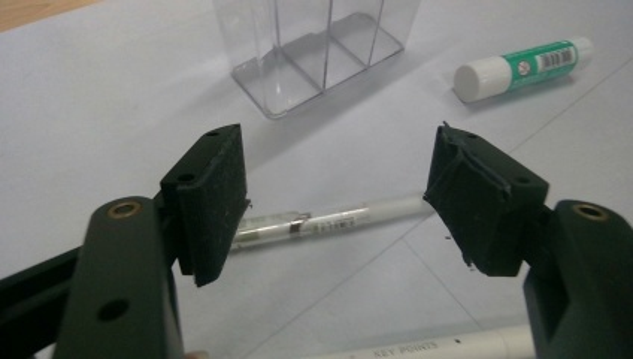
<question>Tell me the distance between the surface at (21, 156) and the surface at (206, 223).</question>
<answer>18.8cm</answer>
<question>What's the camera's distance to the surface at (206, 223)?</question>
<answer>8.0cm</answer>
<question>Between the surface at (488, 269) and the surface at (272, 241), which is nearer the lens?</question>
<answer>the surface at (488, 269)</answer>
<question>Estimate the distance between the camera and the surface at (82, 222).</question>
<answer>17.4cm</answer>
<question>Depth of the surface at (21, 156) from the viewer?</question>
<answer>19.2cm</answer>
